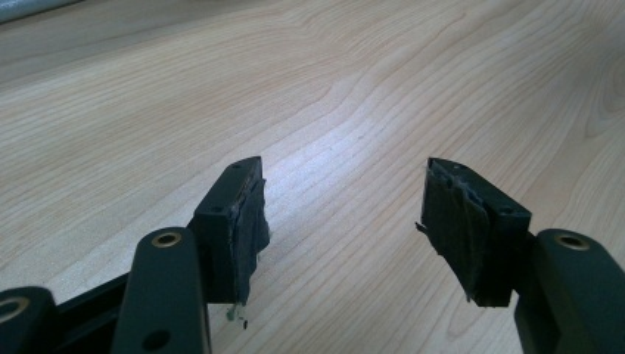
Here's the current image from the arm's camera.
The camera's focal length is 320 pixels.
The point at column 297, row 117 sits 171 mm from the camera.
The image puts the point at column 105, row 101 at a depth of 148 mm.
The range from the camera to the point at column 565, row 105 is 235 mm.
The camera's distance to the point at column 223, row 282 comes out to 76 mm.
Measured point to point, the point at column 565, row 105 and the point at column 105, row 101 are 297 mm apart.
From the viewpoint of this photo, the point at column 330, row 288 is 135 mm away.
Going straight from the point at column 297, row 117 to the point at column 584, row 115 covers 219 mm.
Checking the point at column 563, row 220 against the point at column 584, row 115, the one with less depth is the point at column 563, row 220.
